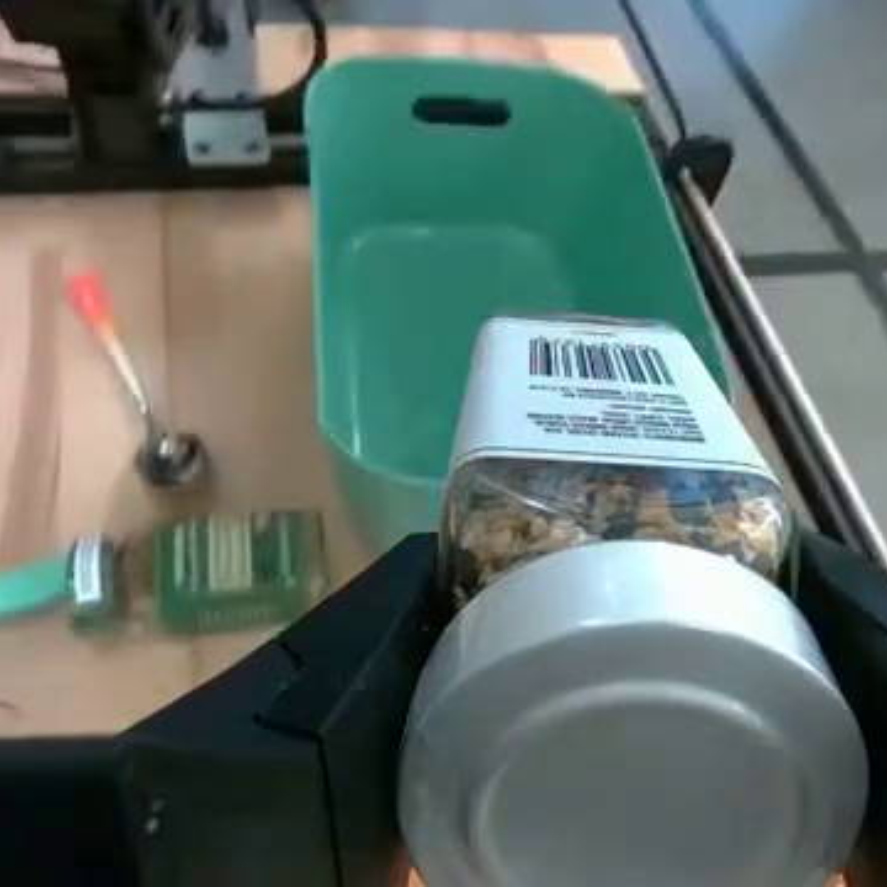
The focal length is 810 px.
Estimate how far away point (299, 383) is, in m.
0.460
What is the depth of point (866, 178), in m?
2.247
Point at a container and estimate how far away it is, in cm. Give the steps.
Location: (604, 447)
Endpoints: (451, 464), (748, 438)
Span in pixels = √((748 − 451)² + (464 − 438)²) = 298 px
Physical span ≈ 3.8 cm
Distance from the camera = focal length × physical span ÷ span in pixels = 810 × 3.8 ÷ 298 = 10.3 cm
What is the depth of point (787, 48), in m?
2.531
